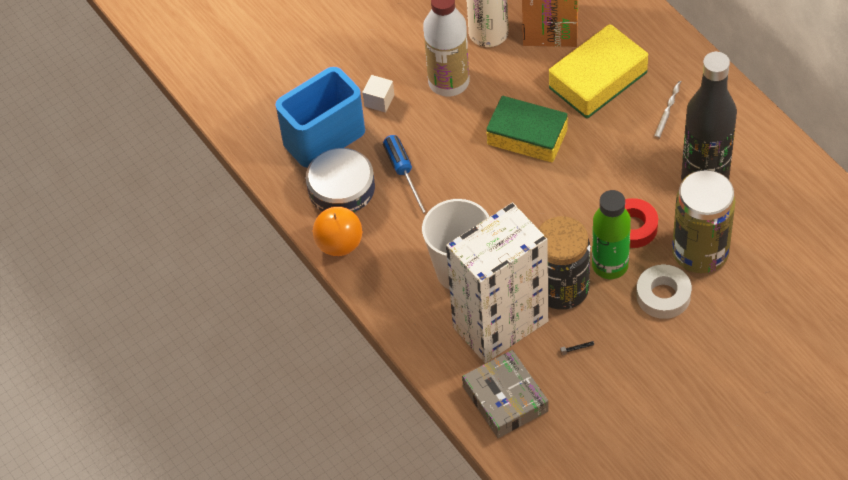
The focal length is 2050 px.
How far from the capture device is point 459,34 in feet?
8.448

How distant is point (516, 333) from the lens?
2433 millimetres

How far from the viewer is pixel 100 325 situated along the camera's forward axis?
3379 mm

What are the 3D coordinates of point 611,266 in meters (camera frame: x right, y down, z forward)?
(0.226, 0.032, 2.470)

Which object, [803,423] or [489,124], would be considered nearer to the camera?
[803,423]

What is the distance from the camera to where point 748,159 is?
2582mm

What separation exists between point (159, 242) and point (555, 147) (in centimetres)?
108.2

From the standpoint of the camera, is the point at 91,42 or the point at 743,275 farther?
the point at 91,42

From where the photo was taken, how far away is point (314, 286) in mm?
3398

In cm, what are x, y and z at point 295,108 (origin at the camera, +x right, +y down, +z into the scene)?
(-16.3, -16.7, 260.2)

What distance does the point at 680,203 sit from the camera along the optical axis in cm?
240.7

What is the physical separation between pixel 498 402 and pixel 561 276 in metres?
0.166

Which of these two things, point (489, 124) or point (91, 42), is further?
point (91, 42)

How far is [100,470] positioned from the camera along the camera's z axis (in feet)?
10.590

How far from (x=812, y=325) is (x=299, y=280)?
3.855 ft

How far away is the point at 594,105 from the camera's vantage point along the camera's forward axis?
2.620 m

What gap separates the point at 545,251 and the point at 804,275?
1.164 feet
